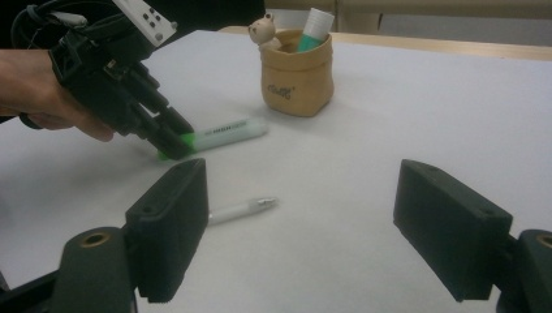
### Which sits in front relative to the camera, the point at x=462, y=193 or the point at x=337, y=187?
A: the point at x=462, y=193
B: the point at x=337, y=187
A: the point at x=462, y=193

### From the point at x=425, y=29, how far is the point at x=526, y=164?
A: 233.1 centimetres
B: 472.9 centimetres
A: 233.1 centimetres

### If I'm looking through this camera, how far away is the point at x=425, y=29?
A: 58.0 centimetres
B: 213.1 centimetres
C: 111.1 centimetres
B: 213.1 centimetres

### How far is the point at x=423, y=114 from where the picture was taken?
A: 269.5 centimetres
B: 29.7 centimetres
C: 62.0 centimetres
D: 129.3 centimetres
B: 29.7 centimetres

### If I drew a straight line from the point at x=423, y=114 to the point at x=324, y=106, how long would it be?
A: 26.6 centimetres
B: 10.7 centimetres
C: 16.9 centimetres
B: 10.7 centimetres

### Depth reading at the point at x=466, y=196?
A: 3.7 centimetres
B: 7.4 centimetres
B: 7.4 centimetres

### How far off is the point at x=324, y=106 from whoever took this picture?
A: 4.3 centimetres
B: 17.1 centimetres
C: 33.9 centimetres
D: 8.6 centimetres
C: 33.9 centimetres

